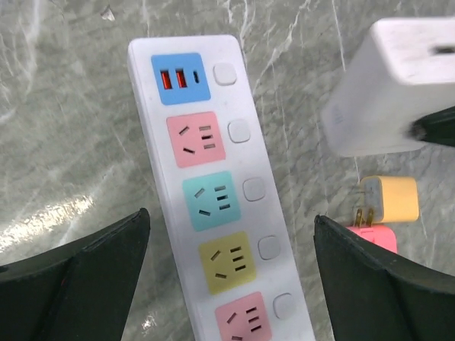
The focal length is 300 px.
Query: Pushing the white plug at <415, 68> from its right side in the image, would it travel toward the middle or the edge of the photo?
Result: the middle
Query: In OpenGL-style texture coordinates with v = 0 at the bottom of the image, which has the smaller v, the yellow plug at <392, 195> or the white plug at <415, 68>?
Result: the yellow plug
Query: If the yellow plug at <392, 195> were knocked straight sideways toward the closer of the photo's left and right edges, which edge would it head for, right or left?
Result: right
